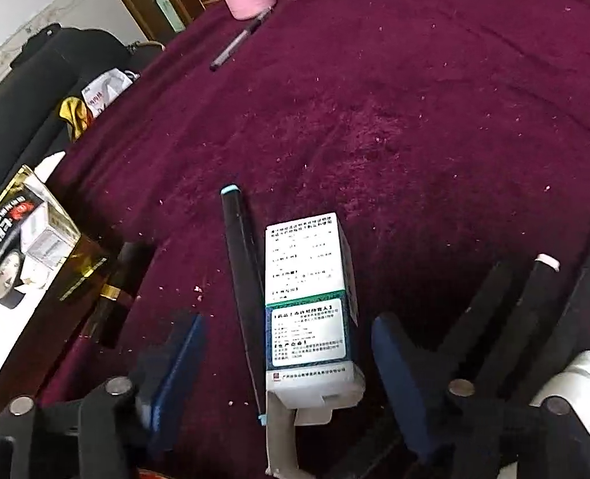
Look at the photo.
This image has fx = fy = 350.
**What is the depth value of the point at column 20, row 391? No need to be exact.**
Roughly 18 cm.

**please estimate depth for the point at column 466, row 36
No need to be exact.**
Roughly 25 cm.

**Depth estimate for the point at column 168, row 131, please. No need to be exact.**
Roughly 31 cm.

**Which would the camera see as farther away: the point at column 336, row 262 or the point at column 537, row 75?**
The point at column 537, row 75.

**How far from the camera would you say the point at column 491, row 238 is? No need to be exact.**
Roughly 16 cm.

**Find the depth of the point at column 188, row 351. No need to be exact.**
Roughly 9 cm.

